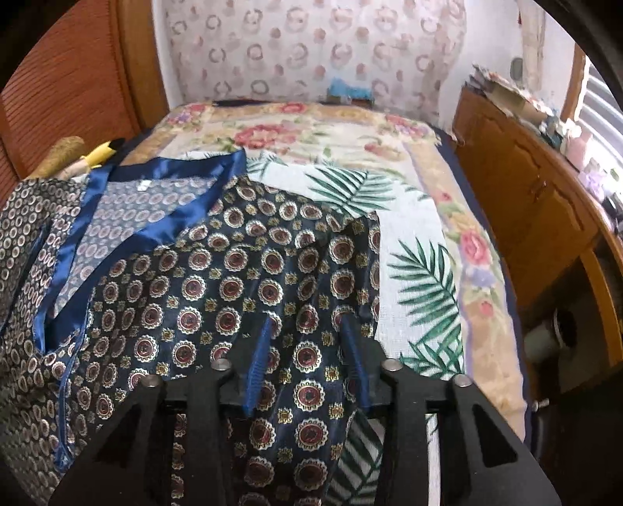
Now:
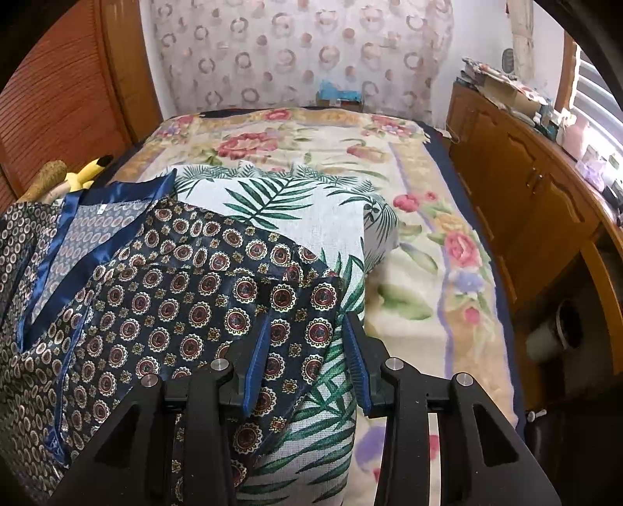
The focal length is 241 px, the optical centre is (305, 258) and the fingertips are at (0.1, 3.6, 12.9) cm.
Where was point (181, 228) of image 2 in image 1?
[267, 210]
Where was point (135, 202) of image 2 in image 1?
[193, 180]
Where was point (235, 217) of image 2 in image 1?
[326, 203]
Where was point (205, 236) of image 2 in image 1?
[306, 220]
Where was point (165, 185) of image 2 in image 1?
[238, 164]
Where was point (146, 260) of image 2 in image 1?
[229, 240]
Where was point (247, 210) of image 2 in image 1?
[336, 197]
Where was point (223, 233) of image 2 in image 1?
[326, 218]
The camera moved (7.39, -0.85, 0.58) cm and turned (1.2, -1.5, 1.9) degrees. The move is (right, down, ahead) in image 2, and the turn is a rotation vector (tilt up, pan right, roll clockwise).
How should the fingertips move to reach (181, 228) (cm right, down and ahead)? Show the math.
In image 1: (267, 210)
Lens distortion: too large to triangulate
Depth by eye ≈ 16.8 cm
Right of the camera ≈ -9.6 cm
Down from the camera ≈ -2.3 cm
Offset = (right, down, depth) - fingertips = (-9.6, -2.3, 16.8) - (0.1, 3.6, 12.9) = (-9.7, -5.9, 3.9) cm
Between the fingers? no
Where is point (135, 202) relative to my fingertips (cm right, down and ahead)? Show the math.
In image 1: (193, 180)
Lens distortion: too large to triangulate
Depth by eye ≈ 20.0 cm
Right of the camera ≈ -17.7 cm
Down from the camera ≈ -5.7 cm
Offset = (right, down, depth) - fingertips = (-17.7, -5.7, 20.0) - (0.1, 3.6, 12.9) = (-17.8, -9.3, 7.1) cm
Between the fingers? no
